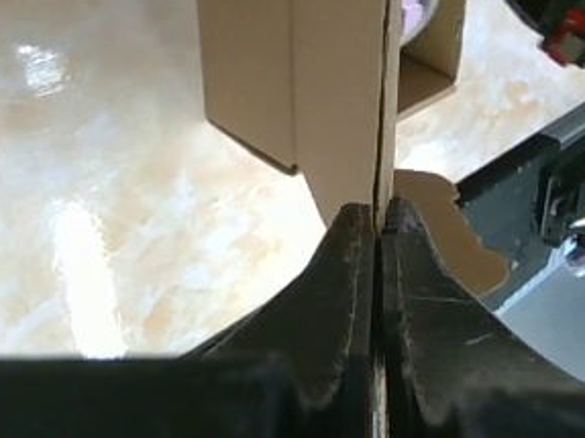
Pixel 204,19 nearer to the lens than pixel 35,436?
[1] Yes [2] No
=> 2
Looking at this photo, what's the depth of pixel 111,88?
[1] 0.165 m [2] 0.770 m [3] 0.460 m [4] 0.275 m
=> 4
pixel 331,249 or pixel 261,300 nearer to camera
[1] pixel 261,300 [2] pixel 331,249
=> 2
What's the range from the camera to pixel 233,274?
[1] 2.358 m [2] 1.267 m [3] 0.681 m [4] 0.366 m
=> 4
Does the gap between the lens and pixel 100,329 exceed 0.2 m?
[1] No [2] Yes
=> 2
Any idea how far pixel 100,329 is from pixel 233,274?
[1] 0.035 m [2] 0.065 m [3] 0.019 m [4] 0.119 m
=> 2
